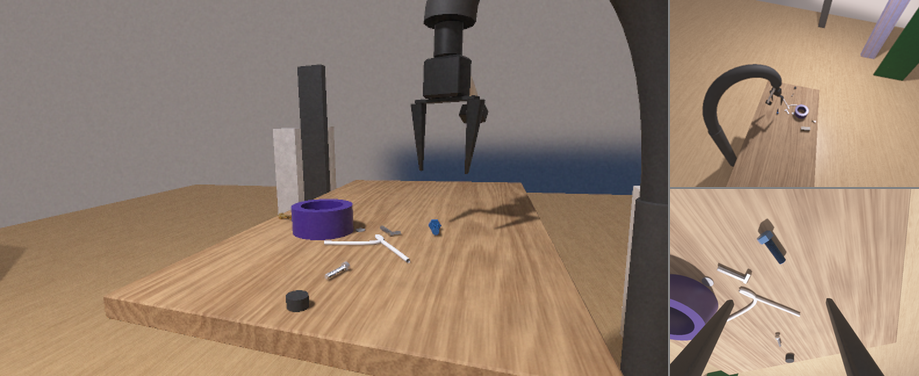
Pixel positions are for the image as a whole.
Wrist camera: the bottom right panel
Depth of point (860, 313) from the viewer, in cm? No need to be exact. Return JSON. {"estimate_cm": 28}
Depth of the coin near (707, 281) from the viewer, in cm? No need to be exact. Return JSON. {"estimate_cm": 23}
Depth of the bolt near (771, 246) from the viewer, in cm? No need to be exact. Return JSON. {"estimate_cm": 18}
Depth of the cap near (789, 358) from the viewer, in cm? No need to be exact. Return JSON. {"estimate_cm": 37}
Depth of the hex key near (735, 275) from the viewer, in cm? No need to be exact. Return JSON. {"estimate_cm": 22}
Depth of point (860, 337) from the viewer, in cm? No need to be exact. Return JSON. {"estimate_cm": 34}
